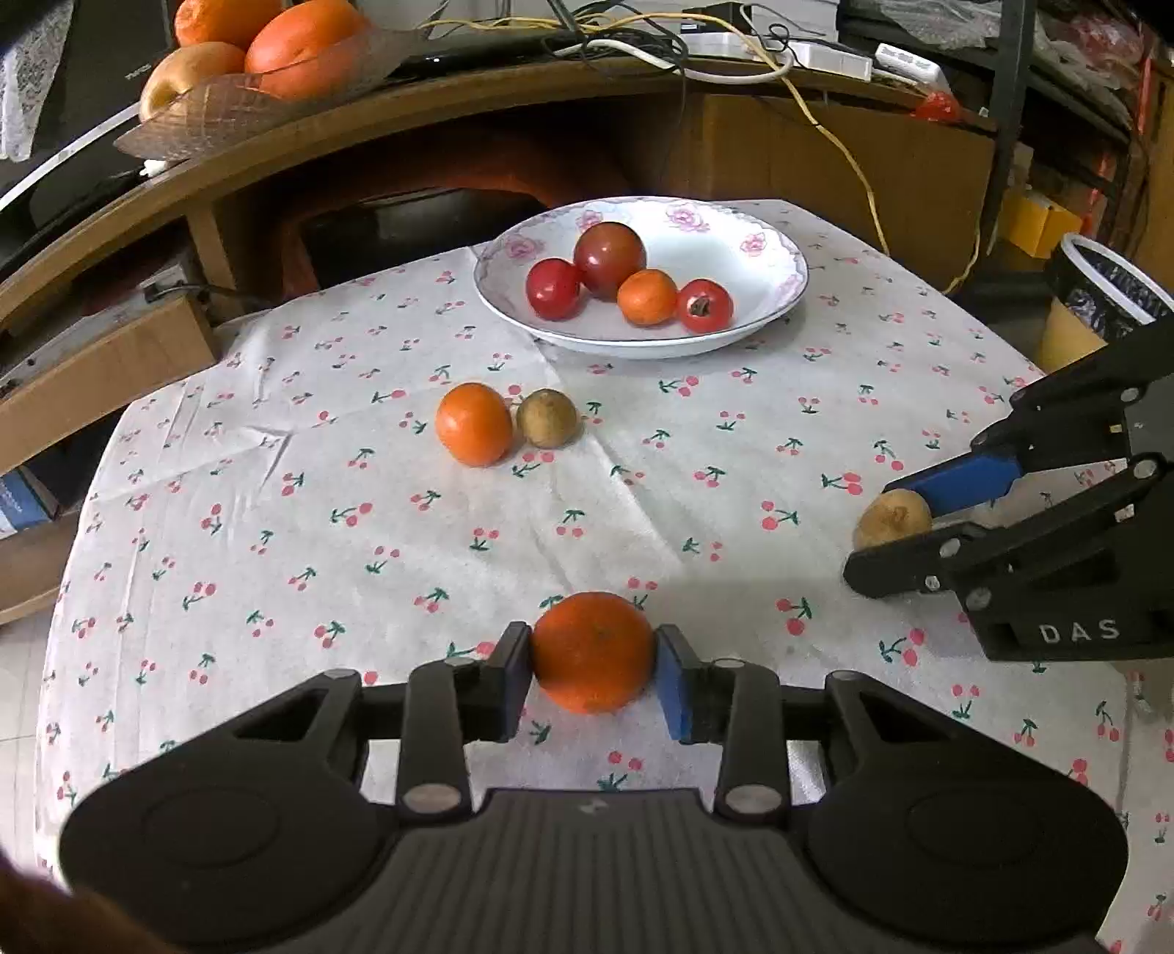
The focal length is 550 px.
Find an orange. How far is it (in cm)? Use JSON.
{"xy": [593, 652], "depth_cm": 13.9}
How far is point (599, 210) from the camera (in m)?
0.33
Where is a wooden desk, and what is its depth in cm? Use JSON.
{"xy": [456, 111], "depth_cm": 30.0}
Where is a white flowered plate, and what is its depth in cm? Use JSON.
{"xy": [764, 250], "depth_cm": 29.6}
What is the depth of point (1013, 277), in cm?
67.5
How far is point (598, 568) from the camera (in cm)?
19.4
